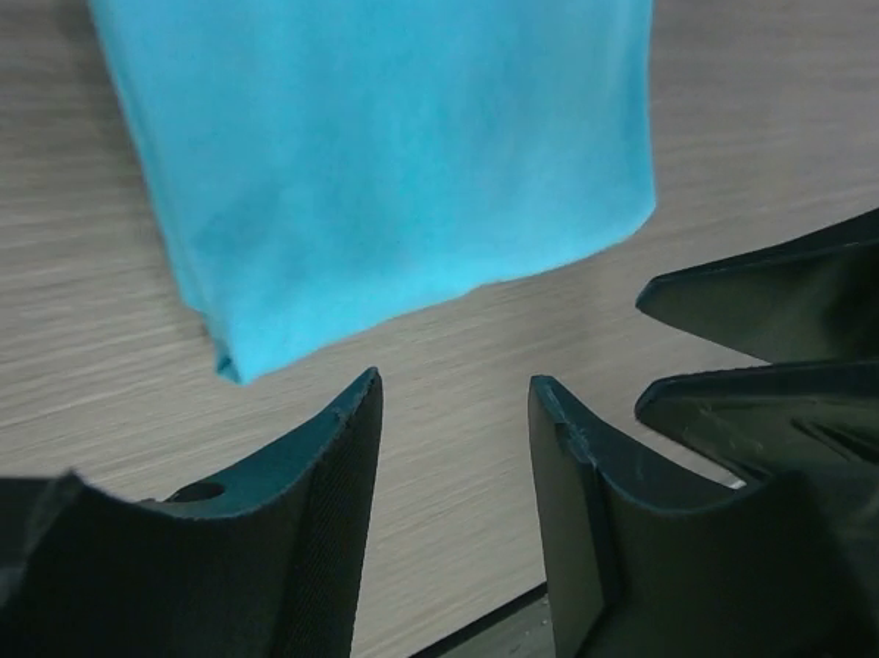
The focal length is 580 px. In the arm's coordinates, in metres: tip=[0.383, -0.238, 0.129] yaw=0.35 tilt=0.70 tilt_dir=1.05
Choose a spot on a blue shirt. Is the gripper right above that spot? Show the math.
Blue shirt: pixel (397, 144)
Going straight down, the gripper lands at: (334, 272)
Error right in the picture ≈ 0.029 m
Error up in the picture ≈ 0.044 m
Picture right, in the arm's axes = (cos(yaw), sin(yaw)) = (cos(0.35), sin(0.35)) = (0.939, 0.343)
Picture up, in the arm's axes = (-sin(yaw), cos(yaw)) = (-0.343, 0.939)
Move = error right × picture right + error up × picture up = 0.029 × (0.939, 0.343) + 0.044 × (-0.343, 0.939) = (0.012, 0.051) m
Goal = tip + move = (0.383, -0.238) + (0.012, 0.051) = (0.395, -0.187) m
Length of the move = √(0.012² + 0.051²) = 0.052 m
Lined up (within 0.02 m)? 0.052 ≥ 0.02, so no
